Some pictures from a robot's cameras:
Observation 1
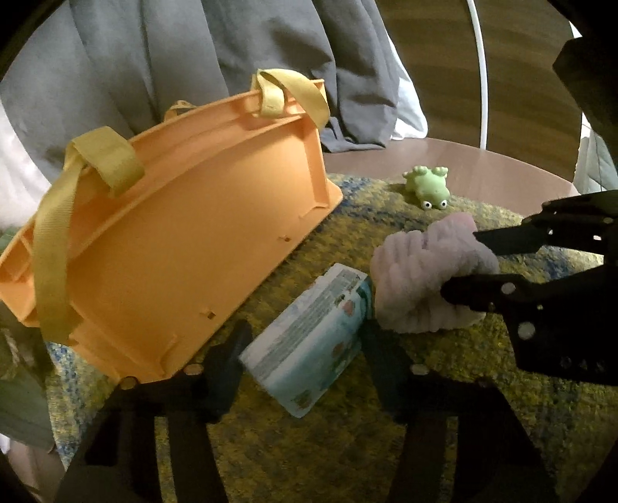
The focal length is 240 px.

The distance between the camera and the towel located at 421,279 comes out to 11.1 cm.
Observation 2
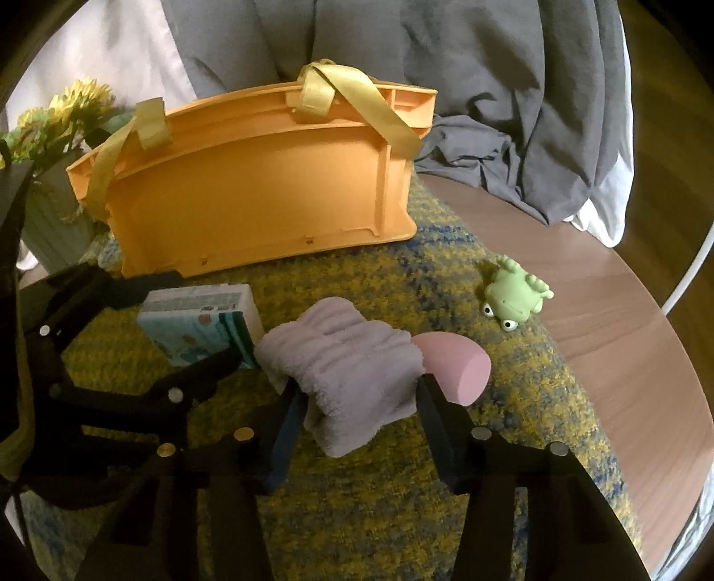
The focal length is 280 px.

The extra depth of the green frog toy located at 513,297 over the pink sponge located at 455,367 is 4.3 cm.
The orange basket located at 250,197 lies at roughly 18.2 cm from the camera.
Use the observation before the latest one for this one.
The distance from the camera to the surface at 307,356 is 9.0 cm.
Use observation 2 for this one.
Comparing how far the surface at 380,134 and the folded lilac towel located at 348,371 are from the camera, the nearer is the folded lilac towel located at 348,371.
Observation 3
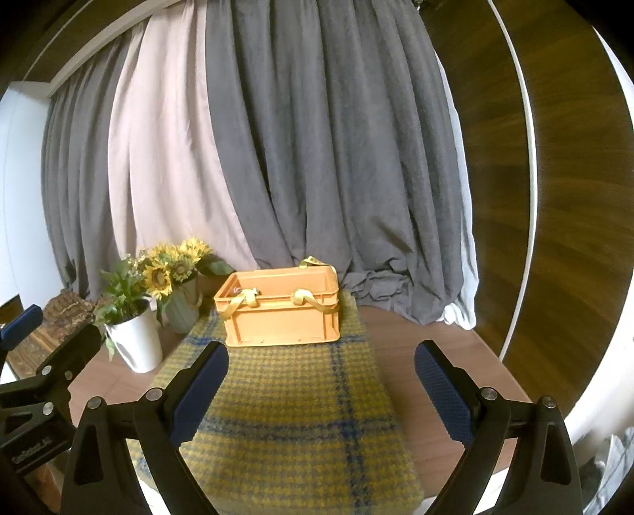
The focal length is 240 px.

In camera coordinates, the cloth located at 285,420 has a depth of 36.7 cm.
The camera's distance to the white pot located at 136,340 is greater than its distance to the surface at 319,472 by 16.3 cm.
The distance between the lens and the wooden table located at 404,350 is 54.1 cm.
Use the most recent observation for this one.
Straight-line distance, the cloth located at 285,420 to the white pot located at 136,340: 37.9 cm.
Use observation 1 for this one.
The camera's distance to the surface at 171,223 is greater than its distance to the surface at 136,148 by 4.1 cm.
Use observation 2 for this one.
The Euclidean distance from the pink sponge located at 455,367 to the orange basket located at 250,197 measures 18.0 cm.
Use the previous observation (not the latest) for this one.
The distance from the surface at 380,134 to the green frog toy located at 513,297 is 14.4 cm.
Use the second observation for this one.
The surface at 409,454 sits 12.8 cm from the camera.
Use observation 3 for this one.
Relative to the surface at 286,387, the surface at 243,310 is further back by 8.9 cm.
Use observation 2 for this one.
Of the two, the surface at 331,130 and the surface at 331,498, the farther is the surface at 331,130.
